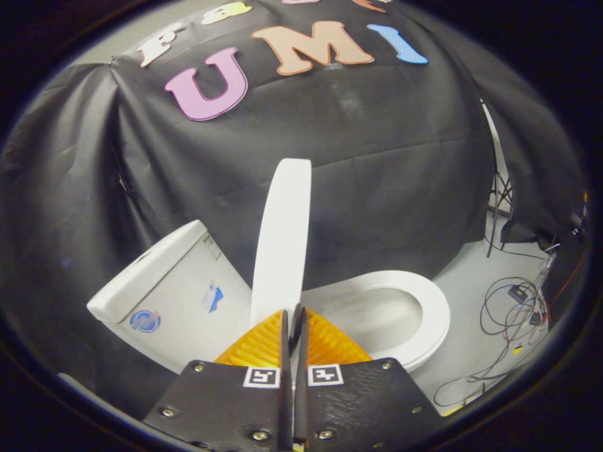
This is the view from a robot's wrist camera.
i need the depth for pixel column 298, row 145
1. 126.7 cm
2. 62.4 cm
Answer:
2
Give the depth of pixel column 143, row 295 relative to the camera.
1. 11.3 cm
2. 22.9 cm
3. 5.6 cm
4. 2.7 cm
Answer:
2
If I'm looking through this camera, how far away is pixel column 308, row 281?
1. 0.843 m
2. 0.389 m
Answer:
1
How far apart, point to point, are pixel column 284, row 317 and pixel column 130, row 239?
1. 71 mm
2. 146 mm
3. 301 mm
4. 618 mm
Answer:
4
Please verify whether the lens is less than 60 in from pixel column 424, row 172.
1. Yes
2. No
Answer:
1
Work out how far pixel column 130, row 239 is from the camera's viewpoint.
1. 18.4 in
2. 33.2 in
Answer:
1
